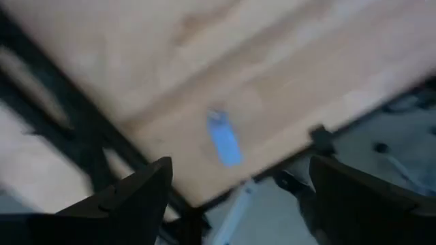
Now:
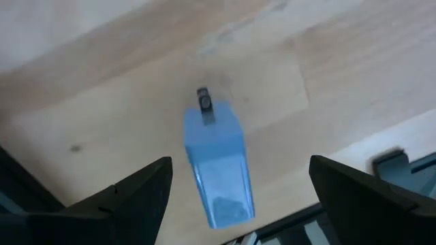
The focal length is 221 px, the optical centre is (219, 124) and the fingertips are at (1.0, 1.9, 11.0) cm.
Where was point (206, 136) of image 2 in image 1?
[217, 130]
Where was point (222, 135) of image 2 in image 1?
[224, 129]
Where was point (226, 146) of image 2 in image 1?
[226, 133]
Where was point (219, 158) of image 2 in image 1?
[223, 138]
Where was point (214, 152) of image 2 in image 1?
[221, 135]
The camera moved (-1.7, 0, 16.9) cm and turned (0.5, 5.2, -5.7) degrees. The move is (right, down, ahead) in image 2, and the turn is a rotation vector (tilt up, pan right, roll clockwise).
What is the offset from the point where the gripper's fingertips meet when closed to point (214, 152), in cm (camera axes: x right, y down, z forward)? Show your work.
In image 1: (221, 135)
Lens distortion: small, but the shift is too small to rely on once the turn is undone
Depth by eye ≈ 10.8 cm
Right of the camera = (x − centre x) × depth ÷ focal length = (214 − 219) × 10.8 ÷ 221 = -0.2 cm
Down from the camera = (y − centre y) × depth ÷ focal length = (152 − 124) × 10.8 ÷ 221 = 1.4 cm
From the fingertips = (right, down, depth) − fingertips = (-0.2, 1.4, 10.8) − (1.0, 1.9, 11.0) = (-1.2, -0.5, -0.2) cm
Between the fingers? yes
